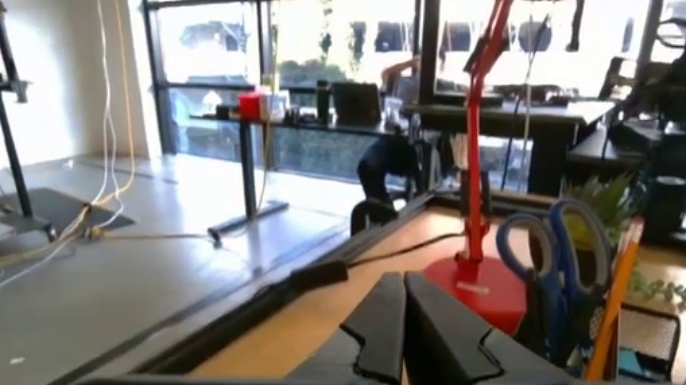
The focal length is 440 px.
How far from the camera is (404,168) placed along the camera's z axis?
2.654 meters

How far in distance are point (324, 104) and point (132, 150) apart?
107.68 inches

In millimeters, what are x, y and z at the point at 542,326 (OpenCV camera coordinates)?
(134, 90, 281)

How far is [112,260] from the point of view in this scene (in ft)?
8.264

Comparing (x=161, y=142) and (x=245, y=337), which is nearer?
(x=245, y=337)

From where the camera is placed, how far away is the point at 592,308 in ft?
0.871

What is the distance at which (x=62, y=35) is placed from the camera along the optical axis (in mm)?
4076

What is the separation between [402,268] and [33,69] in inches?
179.27

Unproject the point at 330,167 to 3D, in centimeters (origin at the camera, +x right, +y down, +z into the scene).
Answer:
(-9.7, -20.5, 371.2)

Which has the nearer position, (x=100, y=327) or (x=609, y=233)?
(x=609, y=233)

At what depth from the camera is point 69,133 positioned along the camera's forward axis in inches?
168.65

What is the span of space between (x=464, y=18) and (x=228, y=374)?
8.443 ft

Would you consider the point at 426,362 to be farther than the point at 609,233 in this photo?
No

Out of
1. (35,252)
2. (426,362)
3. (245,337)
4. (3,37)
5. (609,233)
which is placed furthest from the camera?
(35,252)

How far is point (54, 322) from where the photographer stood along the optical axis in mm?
1951

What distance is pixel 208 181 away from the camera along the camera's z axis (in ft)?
13.012

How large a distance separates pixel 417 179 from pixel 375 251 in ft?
6.512

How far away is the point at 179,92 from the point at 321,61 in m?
1.582

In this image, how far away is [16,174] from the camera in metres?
2.634

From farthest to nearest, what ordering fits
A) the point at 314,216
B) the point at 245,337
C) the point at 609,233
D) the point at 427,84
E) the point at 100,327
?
the point at 314,216 > the point at 100,327 > the point at 427,84 > the point at 609,233 > the point at 245,337

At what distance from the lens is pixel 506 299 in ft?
1.370

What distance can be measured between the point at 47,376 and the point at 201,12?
3.263 metres

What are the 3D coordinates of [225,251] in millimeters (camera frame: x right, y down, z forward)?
(-697, 354, 2625)
